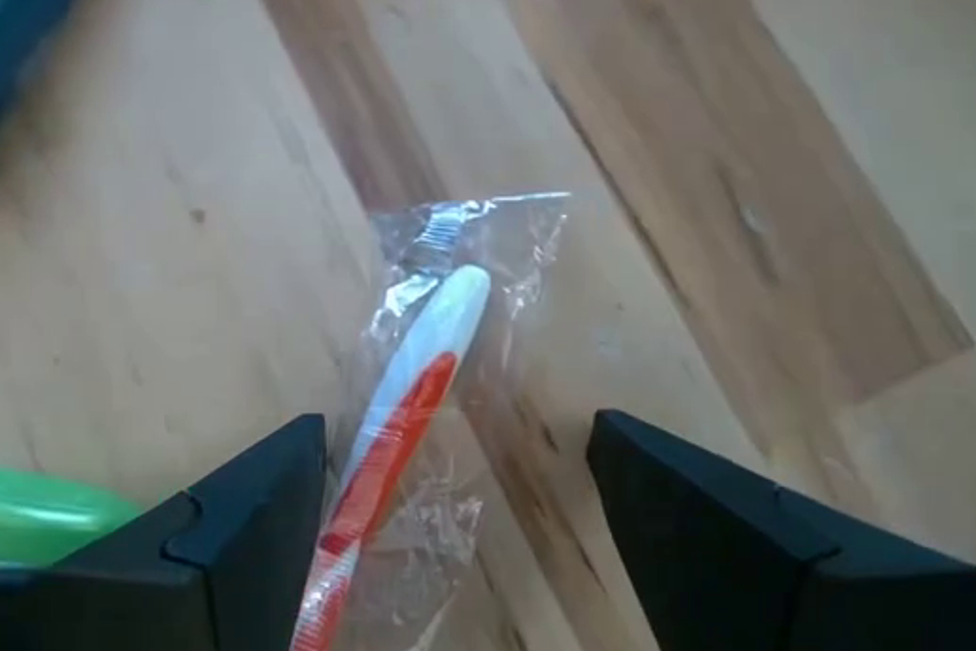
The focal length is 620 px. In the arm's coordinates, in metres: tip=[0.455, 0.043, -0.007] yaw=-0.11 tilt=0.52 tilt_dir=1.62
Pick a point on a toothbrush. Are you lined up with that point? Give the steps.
Toothbrush: pixel (423, 367)
Going straight down, the gripper lands at: (471, 433)
Error right in the picture ≈ -0.008 m
Error up in the picture ≈ 0.010 m
Picture right, in the arm's axes = (cos(yaw), sin(yaw)) = (cos(-0.11), sin(-0.11)) = (0.994, -0.110)
Picture up, in the arm's axes = (-sin(yaw), cos(yaw)) = (0.110, 0.994)
Move = error right * picture right + error up * picture up = -0.008 * (0.994, -0.110) + 0.010 * (0.110, 0.994) = (-0.007, 0.011) m
New position = tip + move = (0.455, 0.043) + (-0.007, 0.011) = (0.448, 0.054) m
Distance to move = sqrt((-0.007)^2 + 0.011^2) = 0.013 m
Lined up (within 0.02 m)? 0.013 < 0.02, so yes
